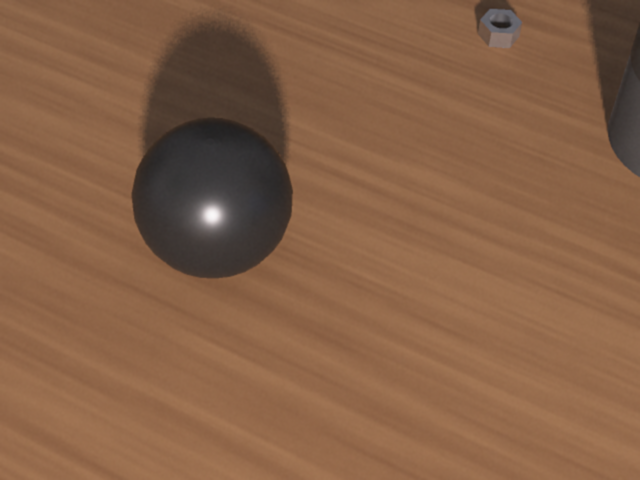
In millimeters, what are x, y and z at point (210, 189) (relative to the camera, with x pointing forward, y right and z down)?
(384, -36, -17)

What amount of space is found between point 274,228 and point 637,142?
6.12 inches

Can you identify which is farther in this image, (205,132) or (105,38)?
(105,38)

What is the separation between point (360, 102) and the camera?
0.49 meters

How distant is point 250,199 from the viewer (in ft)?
1.27

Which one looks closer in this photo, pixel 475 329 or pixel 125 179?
pixel 475 329

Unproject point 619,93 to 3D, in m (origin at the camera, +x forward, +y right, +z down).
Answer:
(0.466, 0.120, -0.059)

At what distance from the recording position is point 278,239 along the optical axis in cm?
40.6

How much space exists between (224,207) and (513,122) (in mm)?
154

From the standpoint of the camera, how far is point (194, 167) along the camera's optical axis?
1.266 ft

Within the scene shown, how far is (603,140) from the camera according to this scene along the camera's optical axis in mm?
479

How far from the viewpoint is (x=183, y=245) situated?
15.39 inches

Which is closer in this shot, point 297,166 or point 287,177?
point 287,177

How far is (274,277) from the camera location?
16.80 inches

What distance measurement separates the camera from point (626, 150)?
1.526ft

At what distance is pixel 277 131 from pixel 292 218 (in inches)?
1.86

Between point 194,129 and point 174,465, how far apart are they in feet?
0.37
